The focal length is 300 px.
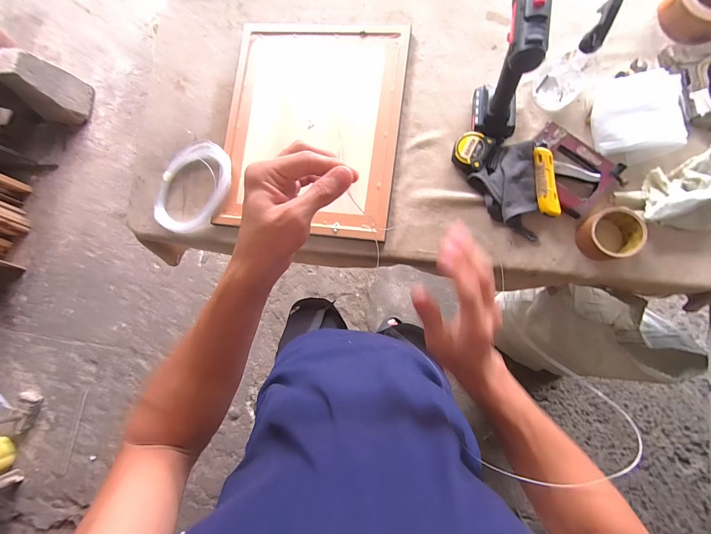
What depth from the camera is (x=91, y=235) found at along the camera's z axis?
1610 mm

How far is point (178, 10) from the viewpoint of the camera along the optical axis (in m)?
0.747

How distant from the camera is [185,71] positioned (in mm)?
714

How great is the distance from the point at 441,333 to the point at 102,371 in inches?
76.06

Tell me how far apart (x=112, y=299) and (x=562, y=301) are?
1.840 meters

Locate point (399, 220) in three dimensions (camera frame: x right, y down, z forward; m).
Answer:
(0.090, -0.095, 0.619)

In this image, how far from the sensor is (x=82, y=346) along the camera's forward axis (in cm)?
150.2

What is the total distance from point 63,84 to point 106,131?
0.806 ft

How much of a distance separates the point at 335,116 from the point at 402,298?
879mm

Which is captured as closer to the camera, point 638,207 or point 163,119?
point 638,207

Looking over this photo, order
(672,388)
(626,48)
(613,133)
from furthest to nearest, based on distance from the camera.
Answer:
(672,388)
(626,48)
(613,133)

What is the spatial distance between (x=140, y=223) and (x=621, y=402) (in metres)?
1.766

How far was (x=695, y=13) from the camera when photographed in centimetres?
56.3

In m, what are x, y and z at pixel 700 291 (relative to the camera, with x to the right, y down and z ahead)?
(0.646, 0.046, 0.568)

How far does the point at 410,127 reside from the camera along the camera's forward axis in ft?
2.107

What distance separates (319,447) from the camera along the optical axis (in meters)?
0.241

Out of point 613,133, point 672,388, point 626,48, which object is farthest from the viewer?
point 672,388

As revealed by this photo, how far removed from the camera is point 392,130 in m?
0.628

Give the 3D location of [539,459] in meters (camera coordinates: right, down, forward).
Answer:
(0.181, 0.190, 0.300)

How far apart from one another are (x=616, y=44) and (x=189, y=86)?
3.044ft

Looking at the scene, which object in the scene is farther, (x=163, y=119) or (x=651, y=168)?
(x=163, y=119)

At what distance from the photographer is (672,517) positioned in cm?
116.0
